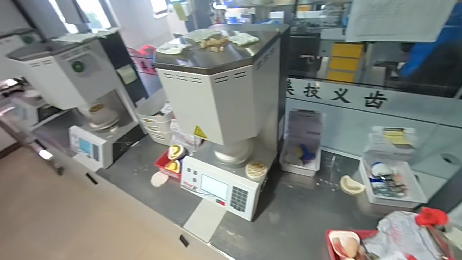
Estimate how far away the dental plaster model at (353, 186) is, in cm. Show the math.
Edges: (340, 178), (363, 192)
Physical size ~ 10.3 cm
Size in pixels = sqrt((363 - 340)**2 + (192 - 178)**2) = 27 px
Focal length ~ 200 px
Depth = focal length * physical size / size in pixels = 200 * 10.3 / 27 = 76.3 cm
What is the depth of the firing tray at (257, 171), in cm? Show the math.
Edges: (244, 170), (267, 170)
Physical size ~ 8.6 cm
Size in pixels = 267 - 244 = 23 px
Depth = focal length * physical size / size in pixels = 200 * 8.6 / 23 = 74.8 cm
